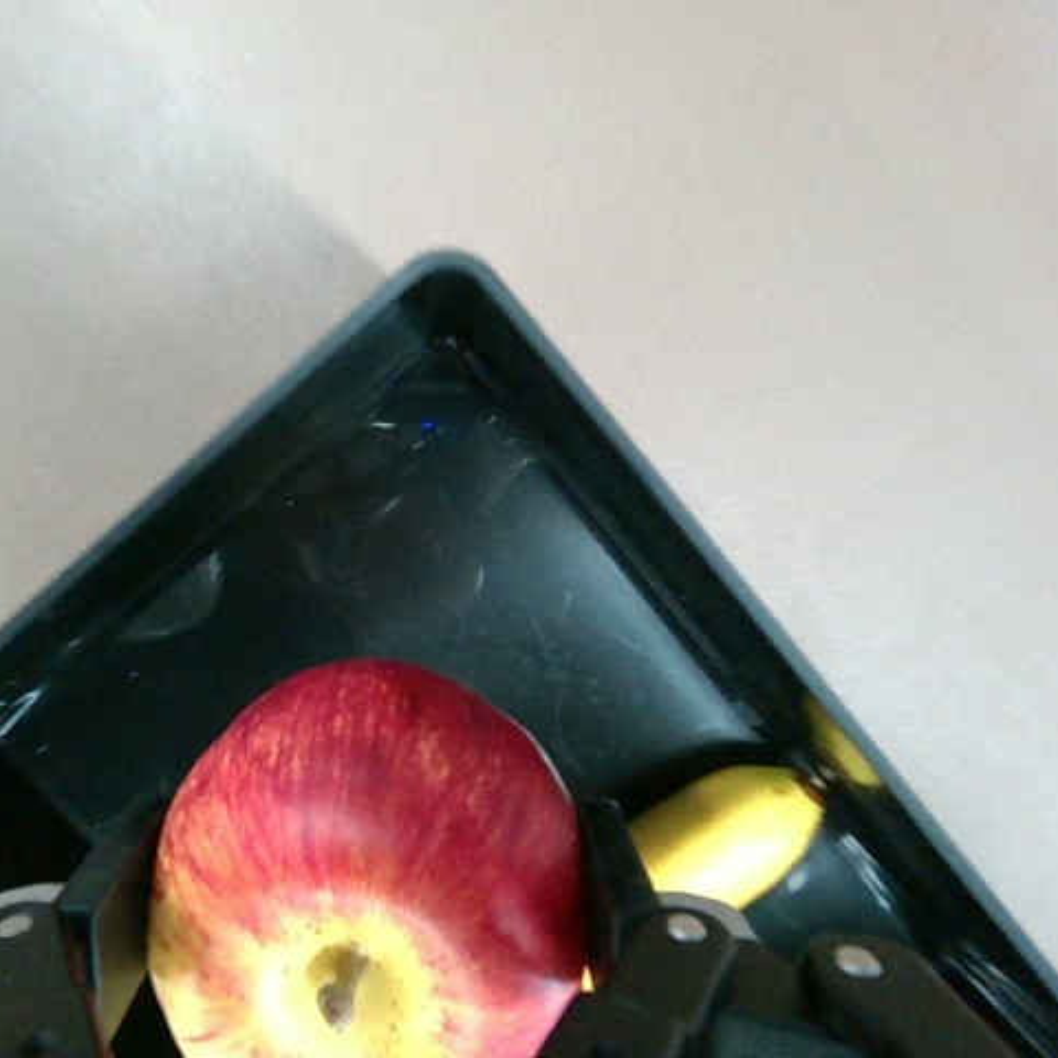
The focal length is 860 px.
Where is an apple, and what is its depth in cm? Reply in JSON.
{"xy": [369, 876], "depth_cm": 12.1}
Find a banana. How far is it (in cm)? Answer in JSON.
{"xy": [721, 838], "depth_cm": 27.9}
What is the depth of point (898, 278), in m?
0.280
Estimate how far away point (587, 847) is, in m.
0.141
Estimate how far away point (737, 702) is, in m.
0.304
